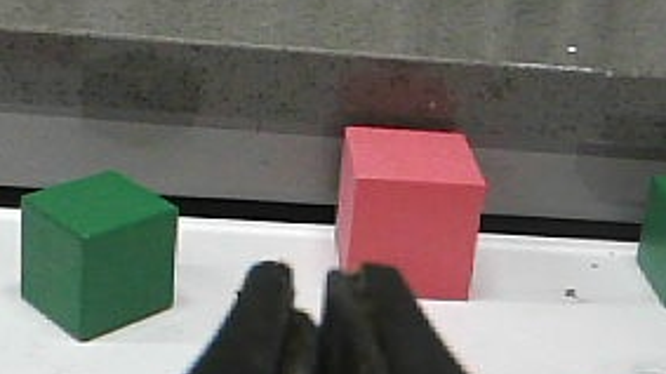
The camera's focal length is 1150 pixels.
| the green cube near (95, 234) grip opening | 0.064 metres |
